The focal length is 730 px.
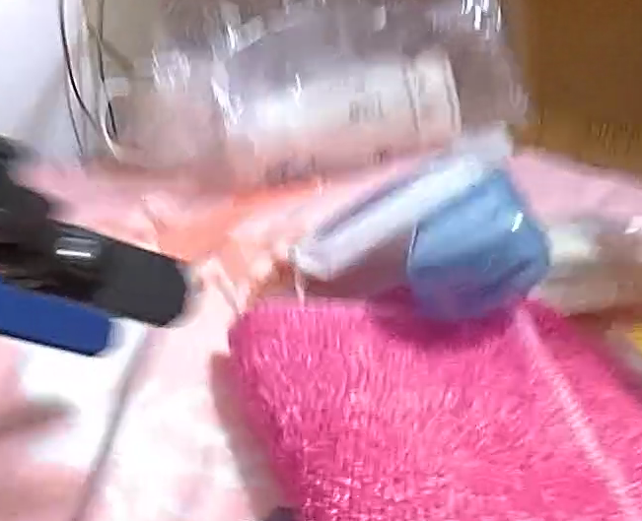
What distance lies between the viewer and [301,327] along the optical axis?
0.253 m

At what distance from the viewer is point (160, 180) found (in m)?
0.563

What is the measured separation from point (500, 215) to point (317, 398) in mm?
95

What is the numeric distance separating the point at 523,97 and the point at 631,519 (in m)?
0.377

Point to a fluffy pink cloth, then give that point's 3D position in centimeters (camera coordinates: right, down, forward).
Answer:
(464, 488), at (3.6, 5.7, 17.7)

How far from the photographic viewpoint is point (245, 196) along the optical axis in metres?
0.475

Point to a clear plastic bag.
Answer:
(328, 56)

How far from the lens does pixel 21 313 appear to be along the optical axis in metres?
0.228

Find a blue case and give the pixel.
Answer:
(475, 251)

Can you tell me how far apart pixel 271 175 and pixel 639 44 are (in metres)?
0.250

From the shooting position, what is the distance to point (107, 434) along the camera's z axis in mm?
241

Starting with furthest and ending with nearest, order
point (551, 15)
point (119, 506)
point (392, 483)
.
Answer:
point (551, 15)
point (119, 506)
point (392, 483)

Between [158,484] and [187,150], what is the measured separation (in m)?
0.309

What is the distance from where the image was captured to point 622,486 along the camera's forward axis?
175mm

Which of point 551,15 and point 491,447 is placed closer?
point 491,447

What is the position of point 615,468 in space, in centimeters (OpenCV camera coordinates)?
(7.9, 5.6, 18.2)

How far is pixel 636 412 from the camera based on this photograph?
207 mm

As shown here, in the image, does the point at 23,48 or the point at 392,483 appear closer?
the point at 392,483

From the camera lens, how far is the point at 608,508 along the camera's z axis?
0.550 ft

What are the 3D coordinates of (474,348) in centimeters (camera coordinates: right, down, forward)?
(5.1, 2.9, 23.9)
